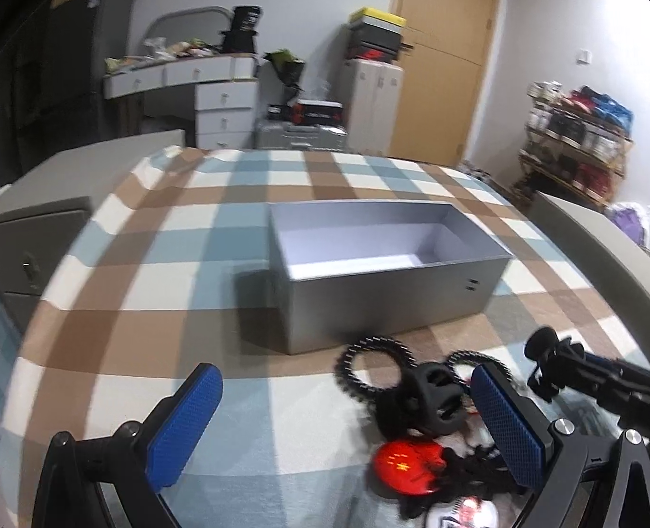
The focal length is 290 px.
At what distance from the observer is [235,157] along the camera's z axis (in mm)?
527

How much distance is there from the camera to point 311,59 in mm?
1698

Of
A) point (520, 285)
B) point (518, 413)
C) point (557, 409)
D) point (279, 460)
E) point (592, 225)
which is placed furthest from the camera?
point (592, 225)

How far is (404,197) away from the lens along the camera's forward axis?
0.438 metres

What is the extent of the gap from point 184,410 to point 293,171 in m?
0.451

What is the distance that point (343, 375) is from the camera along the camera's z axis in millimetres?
176

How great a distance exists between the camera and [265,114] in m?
1.490

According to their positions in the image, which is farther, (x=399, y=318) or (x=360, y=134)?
(x=360, y=134)

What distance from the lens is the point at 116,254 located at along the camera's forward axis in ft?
0.842

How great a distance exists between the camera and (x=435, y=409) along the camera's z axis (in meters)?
0.133

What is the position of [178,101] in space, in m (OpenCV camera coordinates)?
(-1.039, -1.146, 1.626)

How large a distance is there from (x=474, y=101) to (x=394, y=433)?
8.815 feet

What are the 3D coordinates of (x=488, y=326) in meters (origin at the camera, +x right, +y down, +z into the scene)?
(0.145, 0.054, 0.227)

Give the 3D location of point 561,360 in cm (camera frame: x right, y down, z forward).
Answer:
(14.4, 5.7, 12.8)

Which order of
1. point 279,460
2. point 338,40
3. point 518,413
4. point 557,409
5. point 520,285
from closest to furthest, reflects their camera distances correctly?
point 518,413, point 279,460, point 557,409, point 520,285, point 338,40

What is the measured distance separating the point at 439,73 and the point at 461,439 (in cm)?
249.2

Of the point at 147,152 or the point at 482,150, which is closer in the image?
the point at 147,152

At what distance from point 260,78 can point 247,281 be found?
6.379ft

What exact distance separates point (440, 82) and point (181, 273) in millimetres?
2443

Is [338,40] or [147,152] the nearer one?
[147,152]

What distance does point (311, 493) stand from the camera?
0.379ft

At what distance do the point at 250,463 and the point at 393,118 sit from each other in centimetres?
181.5

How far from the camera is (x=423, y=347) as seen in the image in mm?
204
